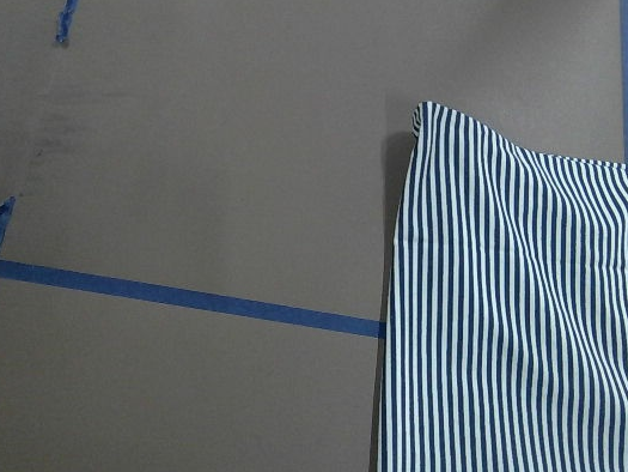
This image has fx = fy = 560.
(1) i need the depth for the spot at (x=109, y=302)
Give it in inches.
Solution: 12.6 inches, roughly.
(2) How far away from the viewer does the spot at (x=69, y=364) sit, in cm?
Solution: I'd estimate 30.8 centimetres.
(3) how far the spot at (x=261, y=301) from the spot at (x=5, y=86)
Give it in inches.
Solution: My estimate is 8.2 inches.
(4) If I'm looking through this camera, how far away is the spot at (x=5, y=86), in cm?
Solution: About 34.2 centimetres.
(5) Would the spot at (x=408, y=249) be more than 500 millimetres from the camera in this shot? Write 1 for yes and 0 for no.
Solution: 0
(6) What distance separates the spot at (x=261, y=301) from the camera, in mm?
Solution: Depth: 331 millimetres.
